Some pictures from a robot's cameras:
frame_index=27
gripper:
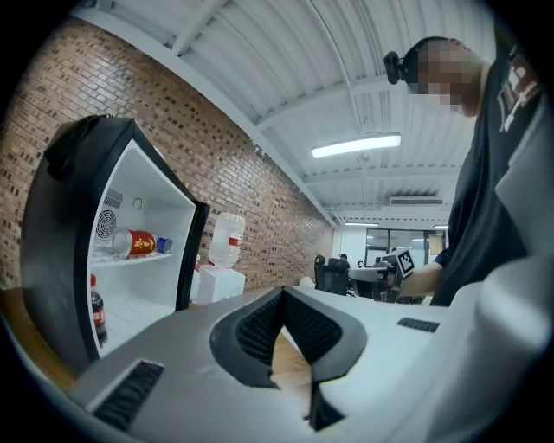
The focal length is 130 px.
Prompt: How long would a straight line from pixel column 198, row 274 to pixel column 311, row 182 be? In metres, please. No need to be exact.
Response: 3.0 m

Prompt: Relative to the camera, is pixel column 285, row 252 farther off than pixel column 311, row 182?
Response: No

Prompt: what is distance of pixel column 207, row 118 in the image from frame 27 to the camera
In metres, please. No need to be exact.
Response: 1.1 m

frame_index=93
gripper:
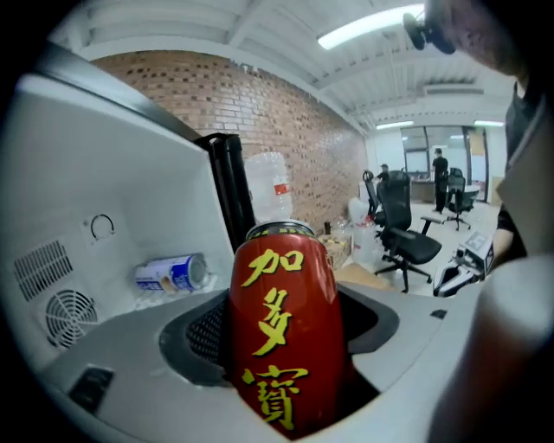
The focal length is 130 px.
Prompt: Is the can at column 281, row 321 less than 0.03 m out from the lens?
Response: No

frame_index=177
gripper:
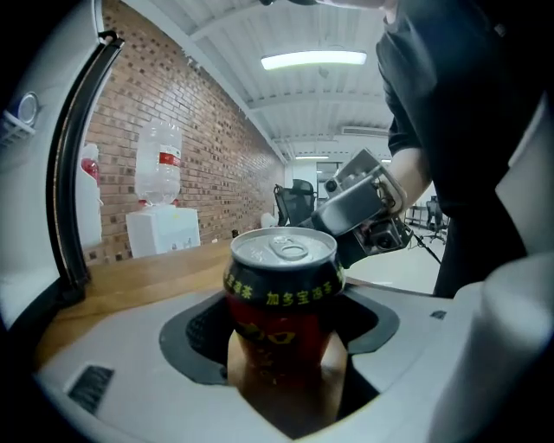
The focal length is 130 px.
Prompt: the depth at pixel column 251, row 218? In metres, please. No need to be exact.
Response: 2.6 m

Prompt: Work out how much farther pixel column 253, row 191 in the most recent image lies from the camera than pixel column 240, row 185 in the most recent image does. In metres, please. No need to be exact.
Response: 0.5 m

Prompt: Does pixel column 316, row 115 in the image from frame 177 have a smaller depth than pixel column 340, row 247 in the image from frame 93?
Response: No

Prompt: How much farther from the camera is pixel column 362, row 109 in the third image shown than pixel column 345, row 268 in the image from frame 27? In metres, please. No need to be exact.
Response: 0.6 m

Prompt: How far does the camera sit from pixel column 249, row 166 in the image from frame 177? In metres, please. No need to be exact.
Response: 2.4 m

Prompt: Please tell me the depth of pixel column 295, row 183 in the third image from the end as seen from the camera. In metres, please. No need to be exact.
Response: 2.7 m

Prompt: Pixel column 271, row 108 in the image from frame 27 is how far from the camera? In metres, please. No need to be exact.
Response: 1.6 m

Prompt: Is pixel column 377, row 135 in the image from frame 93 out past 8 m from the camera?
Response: No

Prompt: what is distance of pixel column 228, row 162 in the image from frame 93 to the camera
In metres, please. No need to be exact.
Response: 0.2 m

